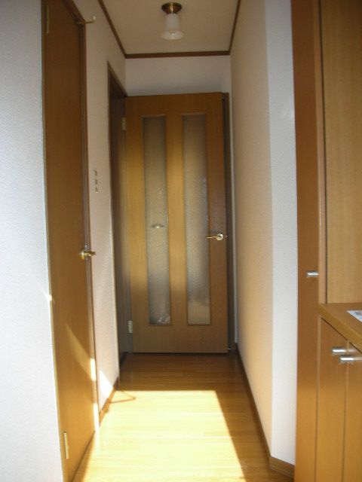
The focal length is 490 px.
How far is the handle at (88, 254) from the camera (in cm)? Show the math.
Opposite edges: (79, 254), (95, 254)
Actual size ~ 7.5 cm
Size in pixels = 95 - 79 = 16 px
Distance = focal length * actual size / size in pixels = 490 * 7.5 / 16 = 229.7 cm
